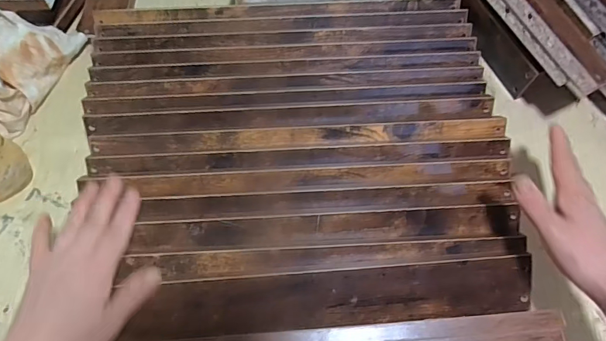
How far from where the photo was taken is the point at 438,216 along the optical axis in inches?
17.12

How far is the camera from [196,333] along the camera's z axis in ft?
1.32

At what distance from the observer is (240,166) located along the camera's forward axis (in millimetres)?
454

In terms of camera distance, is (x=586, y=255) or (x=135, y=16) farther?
(x=135, y=16)

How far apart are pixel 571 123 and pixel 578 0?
0.488ft

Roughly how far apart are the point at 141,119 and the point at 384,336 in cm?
34.2

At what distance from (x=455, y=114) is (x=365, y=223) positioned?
17.6 centimetres

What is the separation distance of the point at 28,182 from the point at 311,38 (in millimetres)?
379

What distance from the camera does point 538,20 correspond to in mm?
463

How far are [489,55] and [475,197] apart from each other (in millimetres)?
220

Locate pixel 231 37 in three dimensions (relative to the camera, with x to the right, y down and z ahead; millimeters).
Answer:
(-90, -166, 509)

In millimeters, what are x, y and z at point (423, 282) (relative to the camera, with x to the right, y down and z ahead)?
(119, 112, 411)

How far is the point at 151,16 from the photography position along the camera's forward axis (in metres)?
0.52

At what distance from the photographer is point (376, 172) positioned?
0.45 meters

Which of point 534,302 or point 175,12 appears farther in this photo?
point 175,12

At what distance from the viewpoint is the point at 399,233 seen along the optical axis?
1.430 ft

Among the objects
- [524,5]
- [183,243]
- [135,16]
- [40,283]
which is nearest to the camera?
[40,283]

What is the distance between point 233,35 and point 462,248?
36.5 centimetres

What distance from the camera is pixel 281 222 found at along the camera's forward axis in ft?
1.39

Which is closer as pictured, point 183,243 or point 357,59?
point 183,243

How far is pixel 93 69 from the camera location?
0.48 meters

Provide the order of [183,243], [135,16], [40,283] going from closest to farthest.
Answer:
[40,283], [183,243], [135,16]

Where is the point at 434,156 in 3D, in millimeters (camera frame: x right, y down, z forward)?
(148, -16, 462)
